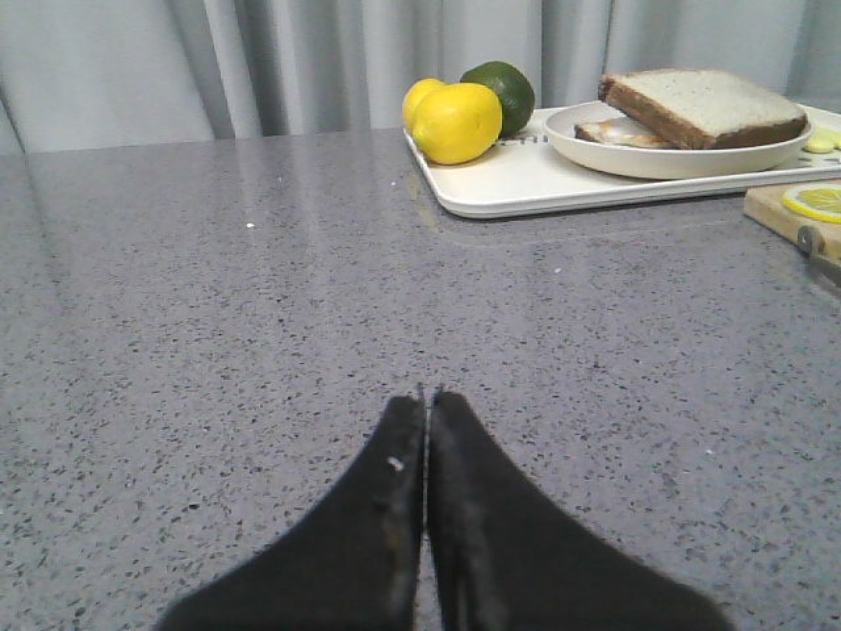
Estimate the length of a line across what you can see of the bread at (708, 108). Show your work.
Physical size ≈ 14.2 cm
Edge pixels: (616, 108), (800, 108)
Size in the image = 800 - 616 = 184 px
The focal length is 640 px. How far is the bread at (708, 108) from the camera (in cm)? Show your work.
Distance = focal length · physical size / size in the image = 640 · 14.2 / 184 = 49.4 cm
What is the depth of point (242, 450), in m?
0.229
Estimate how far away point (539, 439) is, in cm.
22.4
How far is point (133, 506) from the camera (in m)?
0.208
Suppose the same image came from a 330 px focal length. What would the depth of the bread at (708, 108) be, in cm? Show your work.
Distance = focal length · physical size / size in the image = 330 · 14.2 / 184 = 25.5 cm
